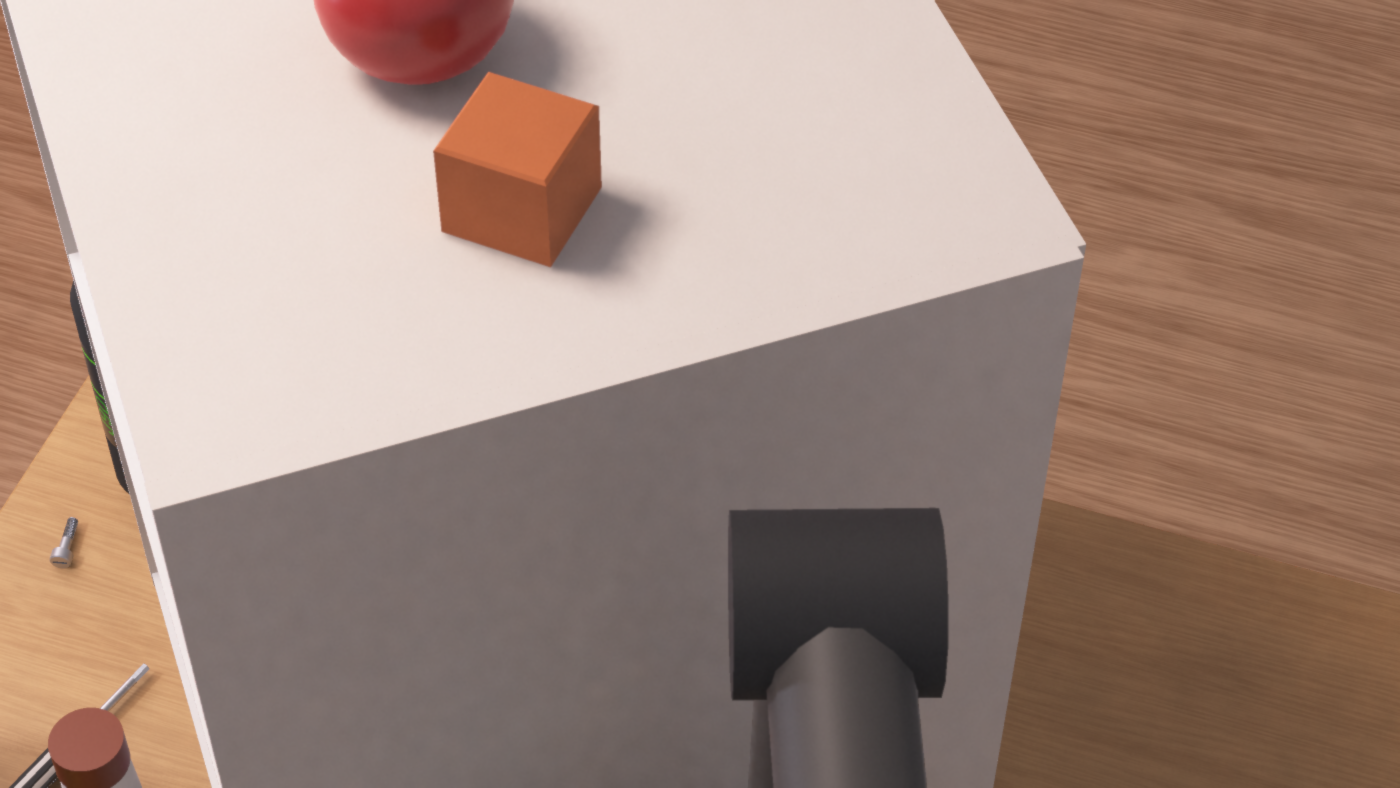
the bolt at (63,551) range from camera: 138.3 cm
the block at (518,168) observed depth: 82.5 cm
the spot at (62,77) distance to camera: 90.8 cm
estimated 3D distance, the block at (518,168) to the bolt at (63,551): 64.1 cm
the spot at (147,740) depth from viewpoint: 132.1 cm
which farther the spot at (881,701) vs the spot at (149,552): the spot at (149,552)
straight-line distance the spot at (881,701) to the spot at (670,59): 29.8 cm
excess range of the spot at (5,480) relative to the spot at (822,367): 146.1 cm
